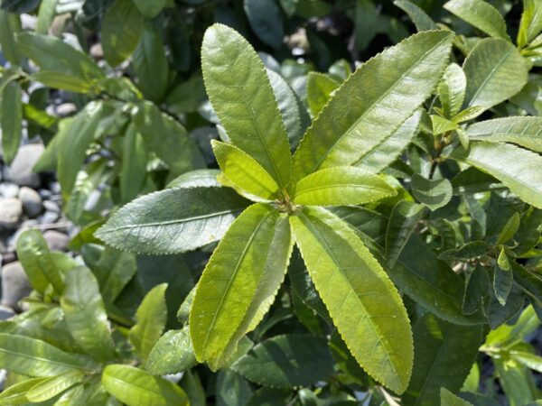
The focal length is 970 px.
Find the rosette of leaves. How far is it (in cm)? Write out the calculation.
Pixel: (292, 200)
Opposite edges: (216, 368), (408, 38)
Span in pixels = sqrt((408 - 216)^2 + (368 - 38)^2) = 382 px
Actual span: about 18.0 cm
Distance = focal length * actual span / span in pixels = 970 * 18.0 / 382 = 45.7 cm
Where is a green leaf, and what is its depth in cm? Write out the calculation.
Pixel: (357, 296)
Opposite edges: (306, 207), (406, 388)
Span in pixels = sqrt((406 - 306)^2 + (388 - 207)^2) = 207 px
Actual span: about 9.0 cm
Distance = focal length * actual span / span in pixels = 970 * 9.0 / 207 = 42.2 cm
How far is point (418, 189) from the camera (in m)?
0.490
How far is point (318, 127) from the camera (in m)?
0.467
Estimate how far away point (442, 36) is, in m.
0.454
